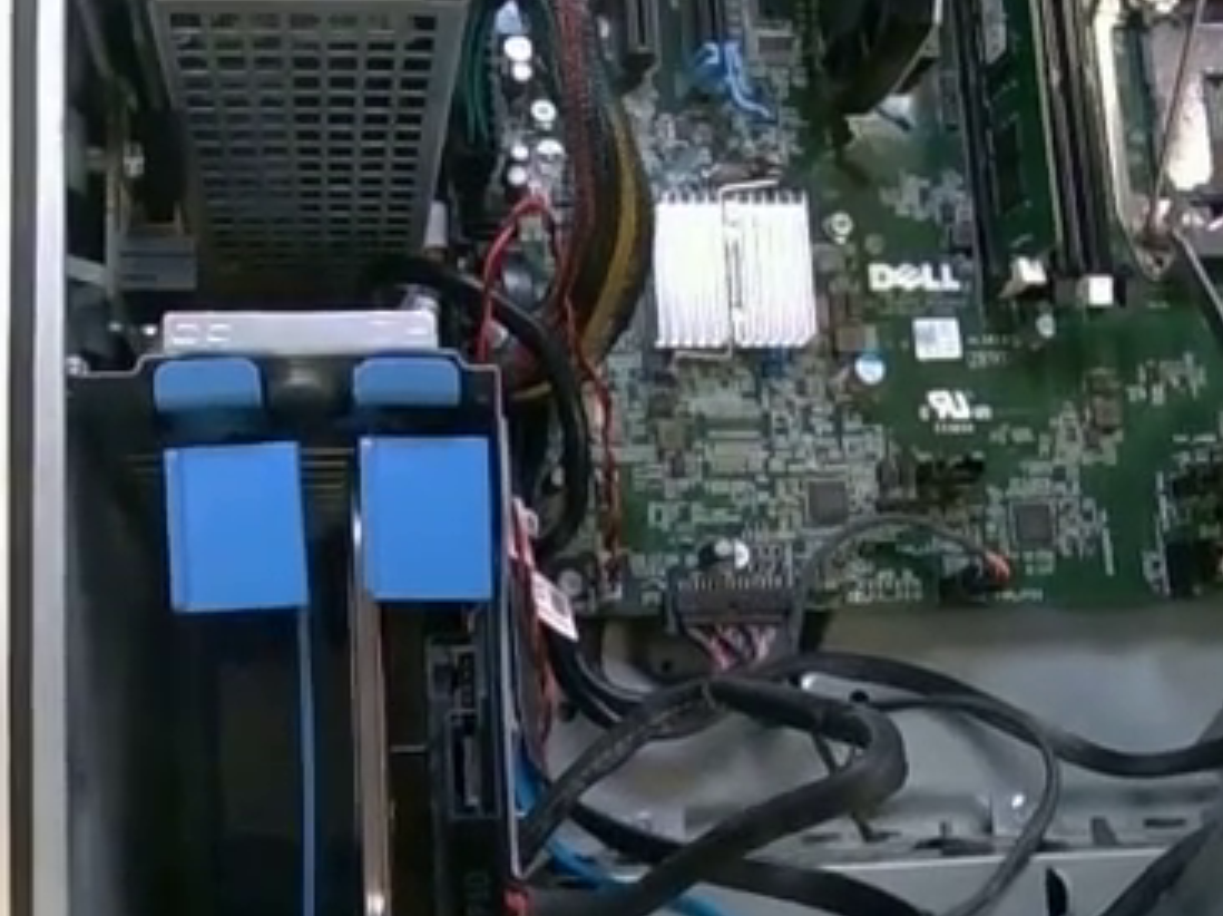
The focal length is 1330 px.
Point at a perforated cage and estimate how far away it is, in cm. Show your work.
Position in the image: (312, 98)
Edge pixels: (188, 143), (439, 143)
Apparent size = 439 − 188 = 251 px
Actual size ≈ 4.9 cm
Distance from the camera = focal length × actual size / apparent size = 1330 × 4.9 / 251 = 26.0 cm
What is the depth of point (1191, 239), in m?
0.367
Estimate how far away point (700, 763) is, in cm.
35.1
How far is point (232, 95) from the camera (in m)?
0.241
